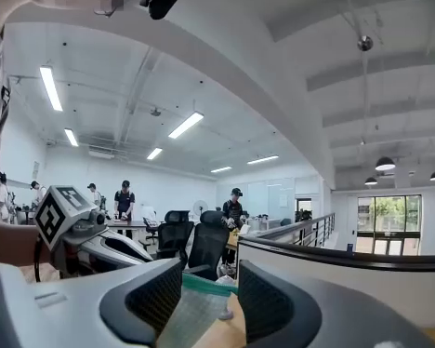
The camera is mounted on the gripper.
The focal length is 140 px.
Measured from the camera, the spot at pixel (187, 78) is 2.60m away.
The spot at pixel (162, 232) and the spot at pixel (182, 79) differ in depth, and the closer of them is the spot at pixel (162, 232).
A straight line from the spot at pixel (334, 155) to the spot at pixel (162, 232) would be 6.44m long.
